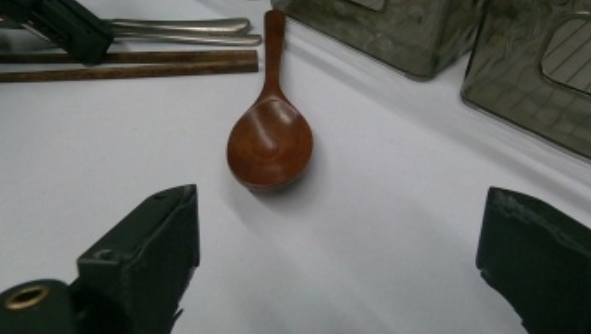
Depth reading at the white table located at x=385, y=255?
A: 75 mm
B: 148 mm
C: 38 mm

B: 148 mm

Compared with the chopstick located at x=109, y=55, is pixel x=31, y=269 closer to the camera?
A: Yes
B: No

A: Yes

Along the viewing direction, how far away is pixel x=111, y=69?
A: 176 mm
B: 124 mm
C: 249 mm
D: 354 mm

C: 249 mm

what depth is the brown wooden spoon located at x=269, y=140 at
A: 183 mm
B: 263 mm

A: 183 mm

